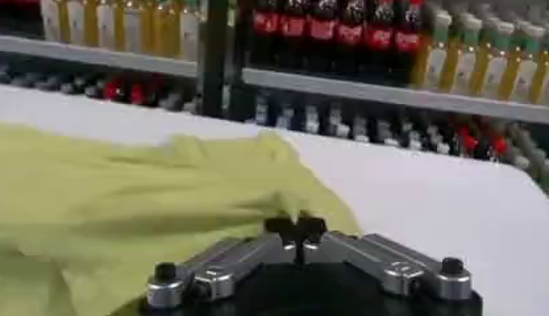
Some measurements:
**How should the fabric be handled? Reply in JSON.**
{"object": "yellow-green fabric", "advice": "Pinch an edge or fold gently, lift slowly, and avoid yanking so it doesn't bunch up."}

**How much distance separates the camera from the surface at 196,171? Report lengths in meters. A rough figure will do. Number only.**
0.48

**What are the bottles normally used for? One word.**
Drinking

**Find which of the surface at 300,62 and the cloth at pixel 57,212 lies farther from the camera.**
surface at 300,62

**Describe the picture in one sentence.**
A two-fingered gripper is at a crumpled yellow-green cloth on a white table, with shelves of bottled drinks behind it.

